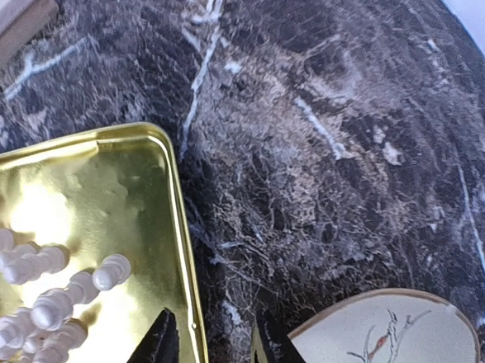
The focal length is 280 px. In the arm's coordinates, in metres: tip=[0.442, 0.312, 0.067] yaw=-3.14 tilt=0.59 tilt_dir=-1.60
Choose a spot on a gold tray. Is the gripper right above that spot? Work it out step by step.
Gold tray: pixel (97, 192)
Going straight down, the gripper lands at: (213, 291)
Gap right in the image ≈ -0.063 m
Gap up in the image ≈ 0.052 m
Image right, in the arm's axes = (cos(yaw), sin(yaw)) = (cos(-3.14), sin(-3.14)) = (-1.000, -0.002)
Image up, in the arm's axes = (-sin(yaw), cos(yaw)) = (0.002, -1.000)
Move = gap right × image right + gap up × image up = -0.063 × (-1.000, -0.002) + 0.052 × (0.002, -1.000) = (0.063, -0.052) m
New position = tip + move = (0.442, 0.312) + (0.063, -0.052) = (0.505, 0.260) m
Distance to move = √(0.063² + (-0.052)²) = 0.082 m
Lined up (within 0.02 m)? 0.082 ≥ 0.02, so no
